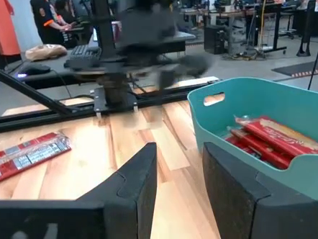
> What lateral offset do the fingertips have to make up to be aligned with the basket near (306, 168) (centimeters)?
Estimate: 15.8 cm to the right.
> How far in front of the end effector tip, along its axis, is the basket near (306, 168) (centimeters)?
13.0 cm more.
